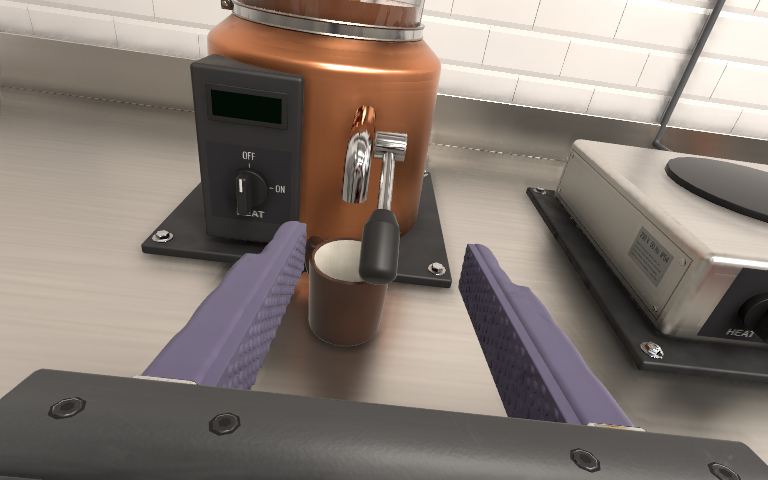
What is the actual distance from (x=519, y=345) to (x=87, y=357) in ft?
1.087

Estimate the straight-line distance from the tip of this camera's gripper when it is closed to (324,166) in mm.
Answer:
224

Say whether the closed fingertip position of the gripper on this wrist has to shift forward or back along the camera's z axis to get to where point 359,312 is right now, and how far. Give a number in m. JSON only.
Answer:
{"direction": "forward", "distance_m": 0.135}

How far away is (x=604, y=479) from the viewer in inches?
2.64

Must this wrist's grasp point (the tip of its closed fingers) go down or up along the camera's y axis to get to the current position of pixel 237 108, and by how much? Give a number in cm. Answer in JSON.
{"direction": "up", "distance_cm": 12.2}

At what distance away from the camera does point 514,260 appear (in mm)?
522

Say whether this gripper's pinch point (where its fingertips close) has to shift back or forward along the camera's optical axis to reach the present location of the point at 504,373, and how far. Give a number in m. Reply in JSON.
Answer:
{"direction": "back", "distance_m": 0.073}

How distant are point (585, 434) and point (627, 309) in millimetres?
430

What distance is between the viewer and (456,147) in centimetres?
87.0

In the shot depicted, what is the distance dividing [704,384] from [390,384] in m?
0.285

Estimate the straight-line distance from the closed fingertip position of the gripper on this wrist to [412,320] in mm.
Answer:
210

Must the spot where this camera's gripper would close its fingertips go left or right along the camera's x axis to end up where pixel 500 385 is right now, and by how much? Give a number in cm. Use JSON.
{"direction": "right", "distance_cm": 3.7}

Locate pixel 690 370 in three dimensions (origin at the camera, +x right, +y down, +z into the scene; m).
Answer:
(0.274, 0.117, 0.384)

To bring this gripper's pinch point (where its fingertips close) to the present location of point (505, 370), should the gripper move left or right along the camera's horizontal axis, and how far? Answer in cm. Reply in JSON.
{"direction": "right", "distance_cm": 3.8}

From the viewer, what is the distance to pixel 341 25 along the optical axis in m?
0.374

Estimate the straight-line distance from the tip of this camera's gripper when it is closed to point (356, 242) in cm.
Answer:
17.4

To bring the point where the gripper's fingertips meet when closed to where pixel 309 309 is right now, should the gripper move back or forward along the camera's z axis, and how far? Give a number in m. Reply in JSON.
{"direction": "forward", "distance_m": 0.159}

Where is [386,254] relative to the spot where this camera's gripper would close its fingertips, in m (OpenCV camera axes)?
(0.001, 0.002, 0.071)

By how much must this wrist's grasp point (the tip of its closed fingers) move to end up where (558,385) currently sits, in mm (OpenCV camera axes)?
(44, 29, -101)

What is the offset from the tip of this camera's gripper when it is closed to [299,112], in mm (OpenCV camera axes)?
(-74, -119, 168)
